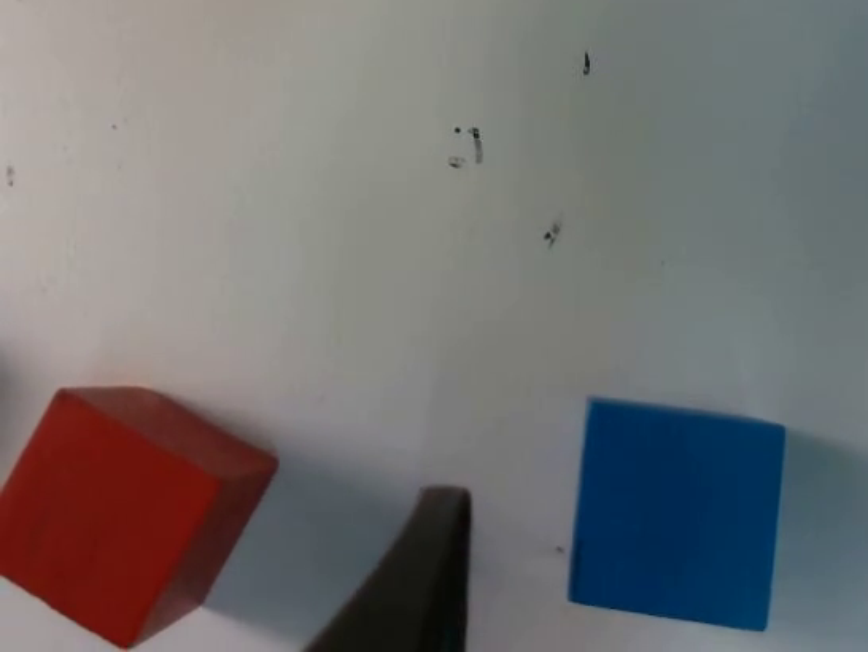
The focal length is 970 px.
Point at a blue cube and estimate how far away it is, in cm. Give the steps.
Pixel: (676, 514)
Endpoints: (666, 616), (689, 409)
Span in the image = √((689 - 666)² + (616 - 409)²) = 208 px
Actual span ≈ 5.0 cm
Distance = focal length · actual span / span in the image = 970 · 5.0 / 208 = 23.3 cm
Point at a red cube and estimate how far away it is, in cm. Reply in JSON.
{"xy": [129, 511], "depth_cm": 24.3}
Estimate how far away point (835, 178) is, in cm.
28.8
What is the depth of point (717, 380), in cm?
28.6
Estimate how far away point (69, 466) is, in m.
0.245
